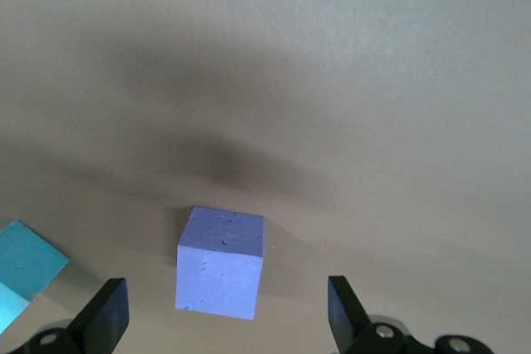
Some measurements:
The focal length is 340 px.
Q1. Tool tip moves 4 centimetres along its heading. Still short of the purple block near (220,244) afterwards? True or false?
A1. True.

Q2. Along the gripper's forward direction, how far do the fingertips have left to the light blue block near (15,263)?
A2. 12.0 centimetres.

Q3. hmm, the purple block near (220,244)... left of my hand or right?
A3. Left.

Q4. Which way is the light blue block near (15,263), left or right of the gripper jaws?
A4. Left.

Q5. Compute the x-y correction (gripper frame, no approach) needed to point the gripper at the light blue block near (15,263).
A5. 18.8 centimetres left / 4.5 centimetres down.

